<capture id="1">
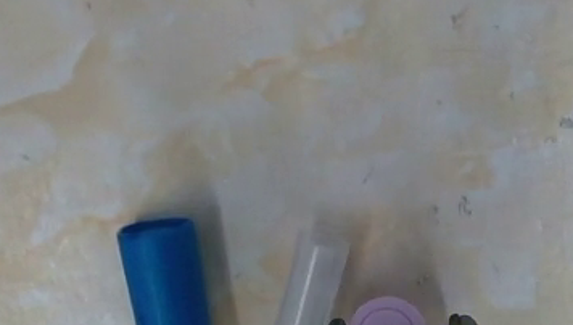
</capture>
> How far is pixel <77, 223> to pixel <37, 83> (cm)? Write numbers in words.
Three centimetres.
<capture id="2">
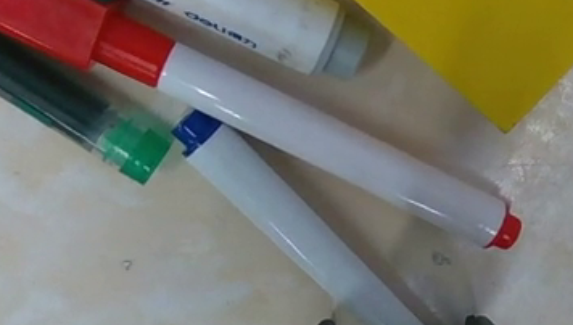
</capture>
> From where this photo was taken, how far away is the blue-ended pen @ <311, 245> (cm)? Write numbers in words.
Thirteen centimetres.
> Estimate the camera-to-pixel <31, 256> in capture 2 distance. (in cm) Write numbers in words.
Fifteen centimetres.
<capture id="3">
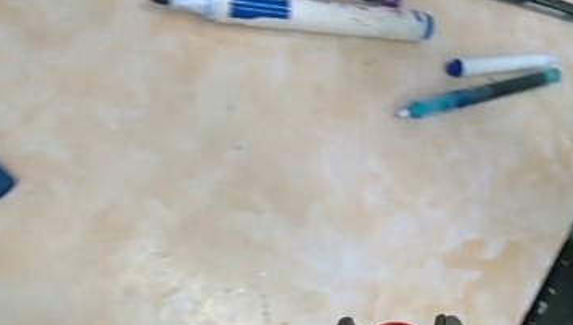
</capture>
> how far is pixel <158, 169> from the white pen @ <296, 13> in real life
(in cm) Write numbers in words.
Ten centimetres.
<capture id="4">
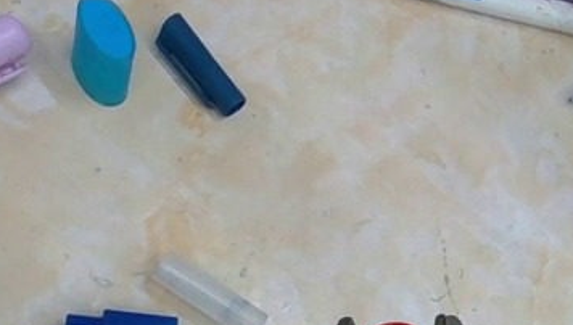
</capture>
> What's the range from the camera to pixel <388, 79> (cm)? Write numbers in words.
Thirty-one centimetres.
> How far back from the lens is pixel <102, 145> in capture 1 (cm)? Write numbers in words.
Fifteen centimetres.
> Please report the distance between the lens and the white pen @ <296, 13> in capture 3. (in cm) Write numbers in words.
Thirty-three centimetres.
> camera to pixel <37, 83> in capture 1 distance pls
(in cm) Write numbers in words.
Fifteen centimetres.
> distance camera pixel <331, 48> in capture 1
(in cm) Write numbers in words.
Fifteen centimetres.
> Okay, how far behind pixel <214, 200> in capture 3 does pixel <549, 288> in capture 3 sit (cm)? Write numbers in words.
Five centimetres.
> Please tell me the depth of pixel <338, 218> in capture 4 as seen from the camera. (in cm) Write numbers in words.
Twenty-eight centimetres.
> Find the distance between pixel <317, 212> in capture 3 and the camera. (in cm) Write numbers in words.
Thirty-one centimetres.
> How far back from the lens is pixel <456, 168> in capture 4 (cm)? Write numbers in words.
Thirty centimetres.
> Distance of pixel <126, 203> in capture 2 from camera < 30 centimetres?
Yes.
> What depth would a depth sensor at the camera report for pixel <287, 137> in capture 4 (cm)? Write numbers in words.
Twenty-eight centimetres.
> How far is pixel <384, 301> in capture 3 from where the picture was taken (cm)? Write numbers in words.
Thirty centimetres.
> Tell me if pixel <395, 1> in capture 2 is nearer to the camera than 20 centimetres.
Yes.
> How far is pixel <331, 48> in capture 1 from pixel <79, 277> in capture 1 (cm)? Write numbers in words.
Seven centimetres.
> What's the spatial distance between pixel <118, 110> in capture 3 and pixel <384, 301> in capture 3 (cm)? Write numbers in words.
Thirteen centimetres.
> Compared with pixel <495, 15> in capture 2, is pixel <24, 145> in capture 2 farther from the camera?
Yes.
